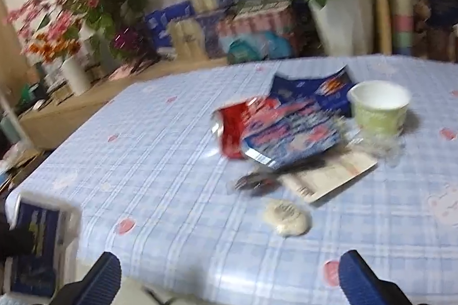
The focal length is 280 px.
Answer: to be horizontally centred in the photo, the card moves left.
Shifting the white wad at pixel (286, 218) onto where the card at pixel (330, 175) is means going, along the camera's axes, 6 cm to the right, 4 cm up and 3 cm forward.
